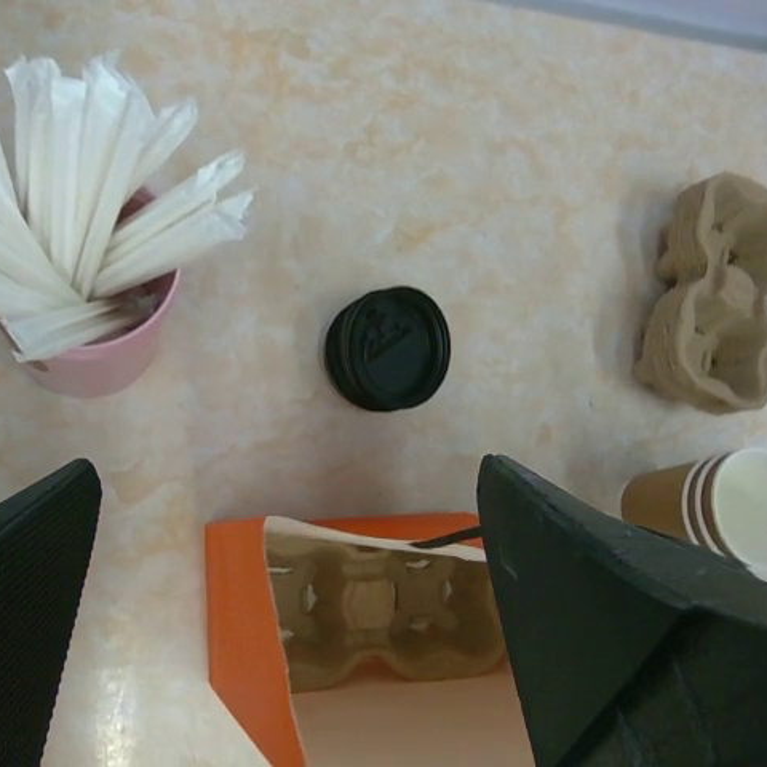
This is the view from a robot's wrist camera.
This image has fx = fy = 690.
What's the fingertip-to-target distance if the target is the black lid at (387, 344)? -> The fingertips are 388 millimetres from the black lid at (387, 344).
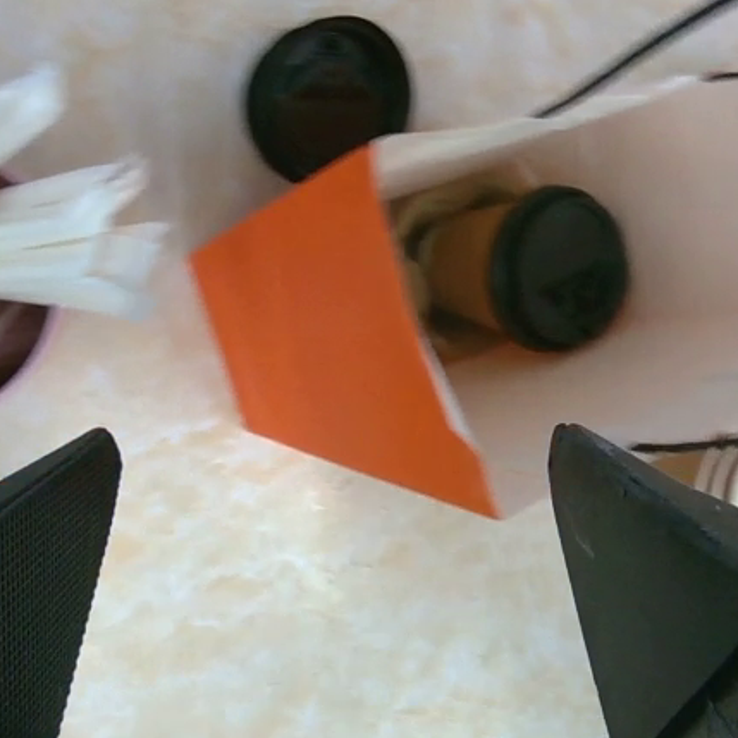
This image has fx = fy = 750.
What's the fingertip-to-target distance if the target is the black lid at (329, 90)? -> The fingertips are 321 millimetres from the black lid at (329, 90).
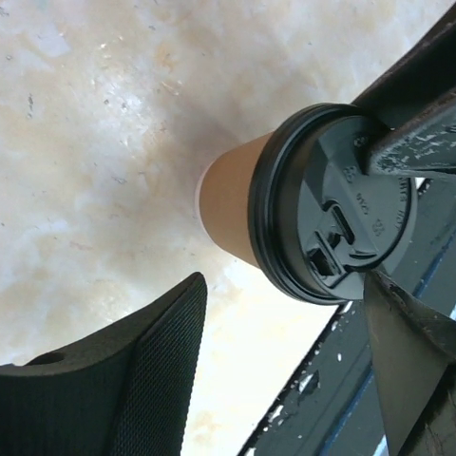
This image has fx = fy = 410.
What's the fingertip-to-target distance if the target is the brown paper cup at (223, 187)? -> The fingertips are 67 millimetres from the brown paper cup at (223, 187).
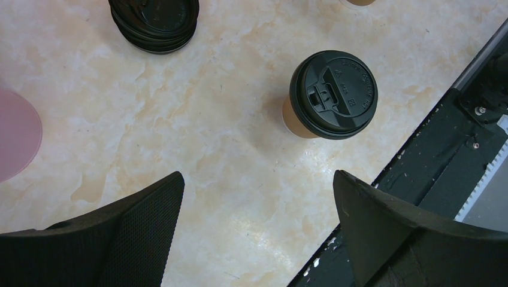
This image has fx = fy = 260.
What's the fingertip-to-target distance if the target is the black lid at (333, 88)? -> The fingertips are 136 millimetres from the black lid at (333, 88).
